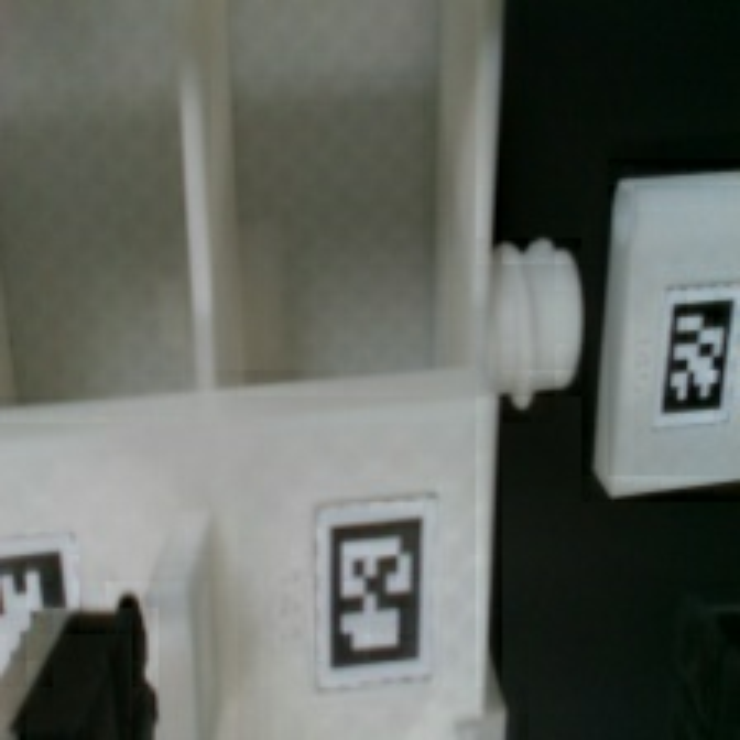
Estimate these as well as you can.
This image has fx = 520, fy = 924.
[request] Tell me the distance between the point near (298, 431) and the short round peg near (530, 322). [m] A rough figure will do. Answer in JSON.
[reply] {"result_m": 0.06}
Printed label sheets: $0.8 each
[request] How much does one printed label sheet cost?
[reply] $0.8
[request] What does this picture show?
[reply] It shows a white structure with open compartments and printed black-and-white markers, next to a white ridged round piece and another tagged white object on a dark surface.
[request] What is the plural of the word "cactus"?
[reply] Cacti or cactuses
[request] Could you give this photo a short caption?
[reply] White compartments with black-and-white tags
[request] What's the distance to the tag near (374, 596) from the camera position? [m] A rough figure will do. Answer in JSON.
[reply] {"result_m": 0.13}
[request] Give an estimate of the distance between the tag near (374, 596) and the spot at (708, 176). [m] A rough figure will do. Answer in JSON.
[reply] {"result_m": 0.12}
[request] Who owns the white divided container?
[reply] The photo can't tell me that.
